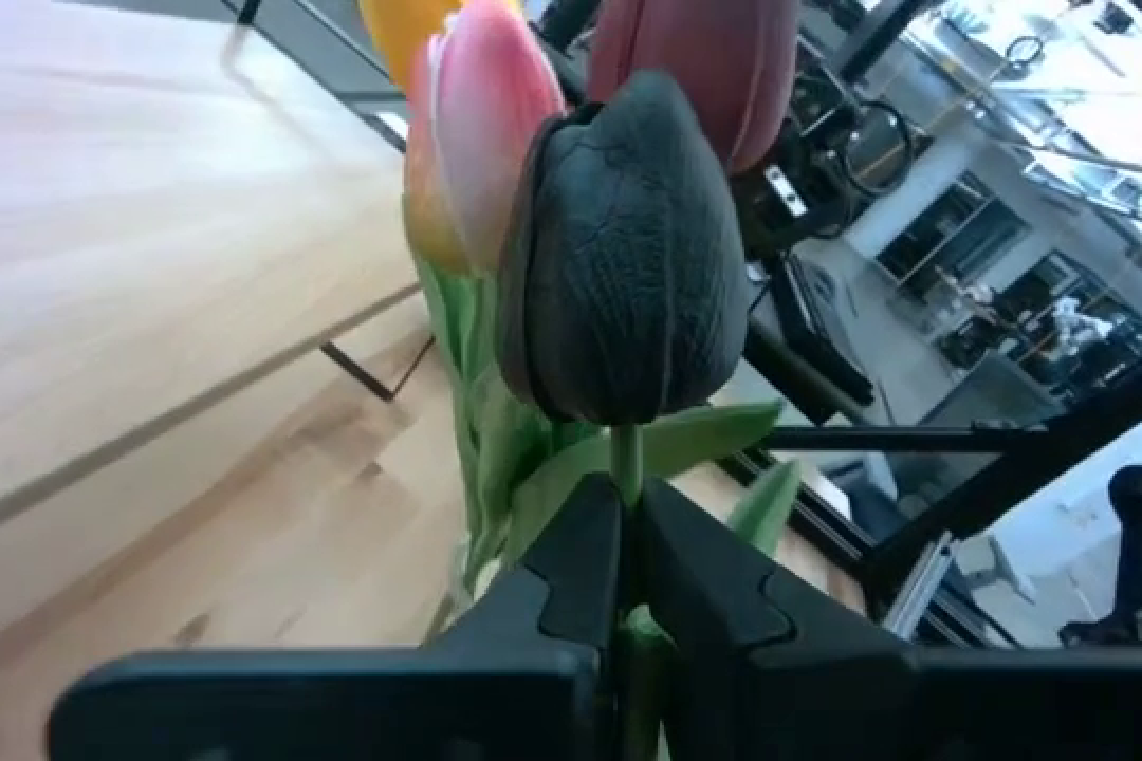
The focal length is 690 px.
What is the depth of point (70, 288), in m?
0.42
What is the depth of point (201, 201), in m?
0.57
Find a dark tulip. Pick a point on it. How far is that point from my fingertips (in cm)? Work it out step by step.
Where the fingertips would meet: pixel (627, 507), depth ≈ 11.0 cm
Dark tulip: pixel (622, 318), depth ≈ 9.1 cm
Forward = object depth - fingertip depth = 9.1 - 11.0 = -1.9 cm
Right of the fingertips ≈ -0.2 cm
Down from the fingertips ≈ -2.8 cm
Total distance = √(forward² + right² + down²) = √((-1.9)² + (-0.2)² + (-2.8)²) = 3.4 cm
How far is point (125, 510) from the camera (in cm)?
34.3
